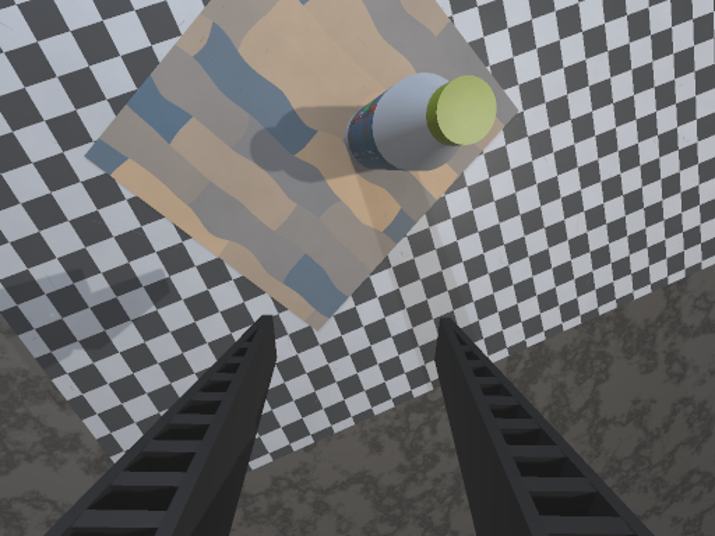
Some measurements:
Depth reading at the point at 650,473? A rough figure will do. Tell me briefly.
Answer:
The distance between the lens and the point at 650,473 is 174 cm.
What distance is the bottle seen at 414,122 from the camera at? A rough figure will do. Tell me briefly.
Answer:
Along the camera's viewing axis, the bottle seen at 414,122 is 19 cm out.
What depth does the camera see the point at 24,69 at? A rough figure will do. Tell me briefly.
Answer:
In camera coordinates, the point at 24,69 has a depth of 28 cm.
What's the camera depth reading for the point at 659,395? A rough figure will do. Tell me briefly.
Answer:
The range from the camera to the point at 659,395 is 161 cm.
